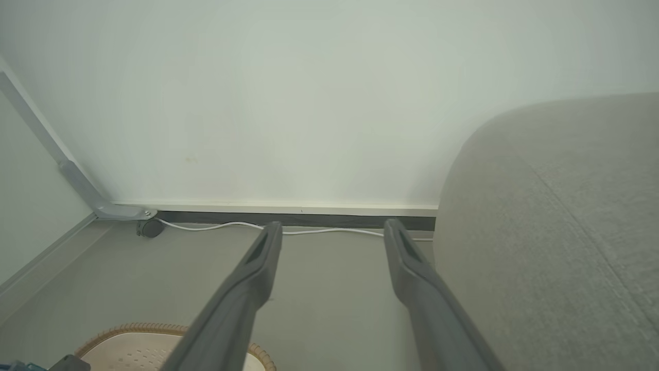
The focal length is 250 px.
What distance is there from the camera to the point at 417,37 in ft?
1.295

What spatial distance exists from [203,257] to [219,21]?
20.43 inches

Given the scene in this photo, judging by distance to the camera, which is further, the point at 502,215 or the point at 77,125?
the point at 77,125

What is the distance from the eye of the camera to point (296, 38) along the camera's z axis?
42.7 centimetres

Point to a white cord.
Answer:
(244, 224)

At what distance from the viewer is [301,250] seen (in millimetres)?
626

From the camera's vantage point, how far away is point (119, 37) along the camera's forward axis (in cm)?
47.6

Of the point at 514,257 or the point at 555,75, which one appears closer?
the point at 514,257

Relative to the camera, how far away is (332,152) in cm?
55.0

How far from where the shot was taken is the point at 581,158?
0.583 feet

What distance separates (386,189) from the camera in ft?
1.925

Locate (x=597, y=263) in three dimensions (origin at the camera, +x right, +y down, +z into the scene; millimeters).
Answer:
(141, 31, 127)

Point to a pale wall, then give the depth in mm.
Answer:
[309,102], 493 mm

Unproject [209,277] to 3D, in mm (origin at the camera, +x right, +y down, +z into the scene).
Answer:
(-281, 170, 593)

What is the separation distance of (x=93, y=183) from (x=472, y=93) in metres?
1.030

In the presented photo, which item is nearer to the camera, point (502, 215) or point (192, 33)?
point (502, 215)

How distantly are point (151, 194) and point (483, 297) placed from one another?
2.793ft

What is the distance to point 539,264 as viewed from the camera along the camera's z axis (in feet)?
0.514
